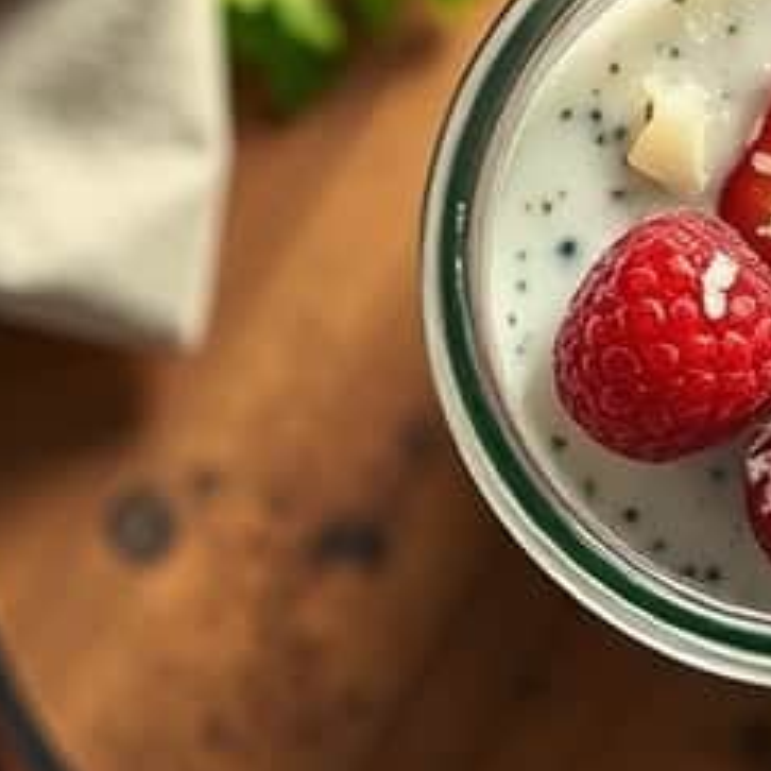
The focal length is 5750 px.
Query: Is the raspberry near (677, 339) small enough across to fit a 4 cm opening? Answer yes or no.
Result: yes
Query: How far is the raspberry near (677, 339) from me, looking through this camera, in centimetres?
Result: 53.2 cm
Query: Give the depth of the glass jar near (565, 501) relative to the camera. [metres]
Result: 0.555 m
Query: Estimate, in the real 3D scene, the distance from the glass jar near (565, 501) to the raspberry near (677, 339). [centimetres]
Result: 3.1 cm
